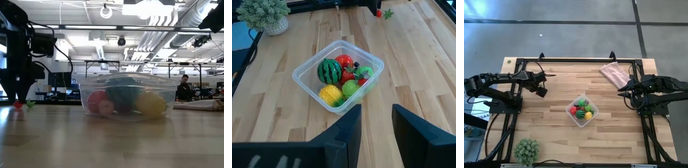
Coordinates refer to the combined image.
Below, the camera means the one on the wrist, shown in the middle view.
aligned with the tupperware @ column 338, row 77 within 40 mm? no
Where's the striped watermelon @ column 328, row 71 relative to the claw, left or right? To line up with the striped watermelon @ column 328, row 71, the gripper must shift left.
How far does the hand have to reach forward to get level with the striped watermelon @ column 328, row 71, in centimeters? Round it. The remaining forward travel before the fingers are even with the striped watermelon @ column 328, row 71 is 26 cm.
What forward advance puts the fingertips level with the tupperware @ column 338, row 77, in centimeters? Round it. Projected onto the approach axis, the distance from the fingertips to the tupperware @ column 338, row 77 comes to 26 cm.
